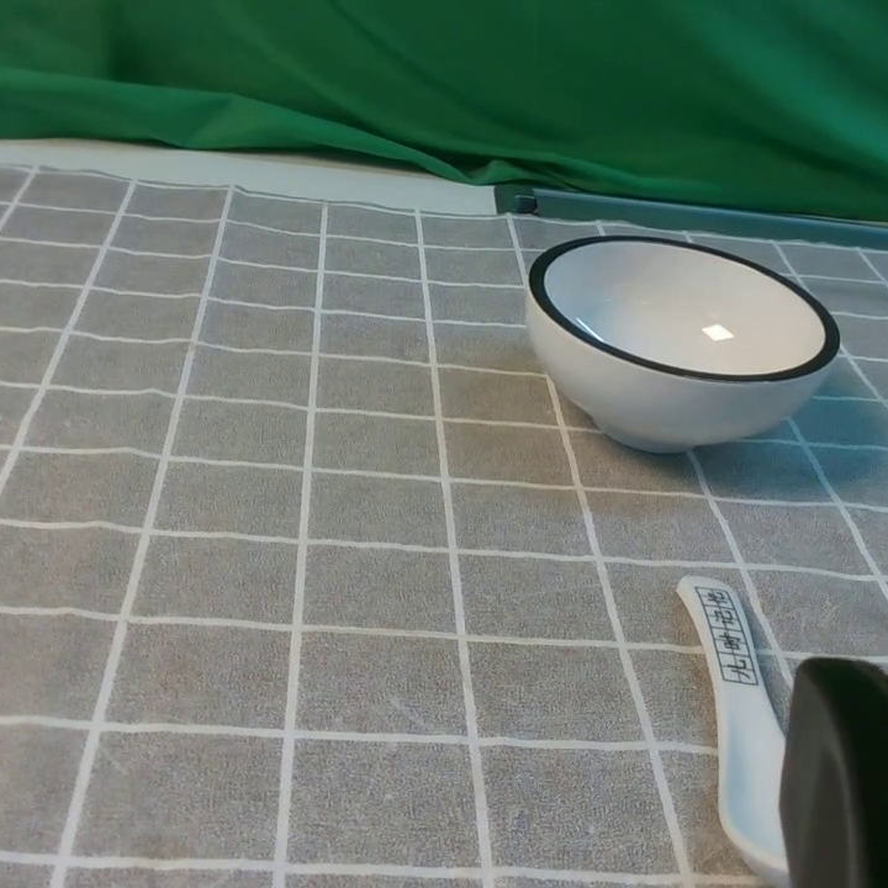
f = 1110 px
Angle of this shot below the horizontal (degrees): 34
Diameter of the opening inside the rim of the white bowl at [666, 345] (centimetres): 10.2
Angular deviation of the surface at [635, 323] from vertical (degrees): 45
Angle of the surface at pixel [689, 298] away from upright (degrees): 35
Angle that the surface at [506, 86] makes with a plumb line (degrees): 1
